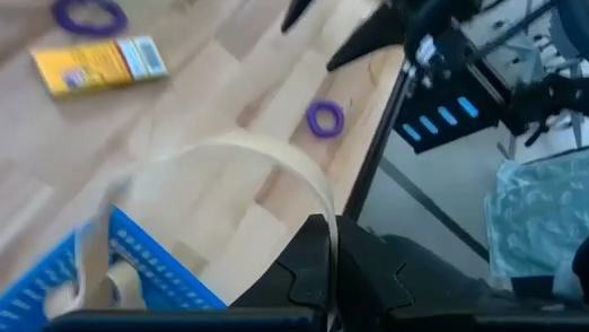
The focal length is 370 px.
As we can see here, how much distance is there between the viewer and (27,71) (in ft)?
0.907

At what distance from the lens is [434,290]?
0.062 m

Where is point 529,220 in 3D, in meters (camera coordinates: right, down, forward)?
(1.256, 0.293, 1.943)

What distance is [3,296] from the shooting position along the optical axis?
0.188 meters

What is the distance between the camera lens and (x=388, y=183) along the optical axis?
5.721 feet

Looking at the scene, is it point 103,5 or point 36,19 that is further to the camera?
point 103,5

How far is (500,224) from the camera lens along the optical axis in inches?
81.43

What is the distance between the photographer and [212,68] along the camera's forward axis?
1.206 feet

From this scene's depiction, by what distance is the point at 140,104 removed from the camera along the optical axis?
12.47 inches

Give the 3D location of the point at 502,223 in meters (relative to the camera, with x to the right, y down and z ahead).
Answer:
(1.176, 0.323, 2.058)

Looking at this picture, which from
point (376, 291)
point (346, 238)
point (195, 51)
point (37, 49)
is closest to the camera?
point (376, 291)

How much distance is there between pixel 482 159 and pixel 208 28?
89.48 inches

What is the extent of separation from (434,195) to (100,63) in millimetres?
1867

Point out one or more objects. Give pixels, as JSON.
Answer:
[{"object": "pale tan band", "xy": [283, 154]}]

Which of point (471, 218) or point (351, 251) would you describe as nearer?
point (351, 251)

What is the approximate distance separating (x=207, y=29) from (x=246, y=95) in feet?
0.259

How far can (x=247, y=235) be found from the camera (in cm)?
33.5

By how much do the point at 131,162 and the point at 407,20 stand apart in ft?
0.807
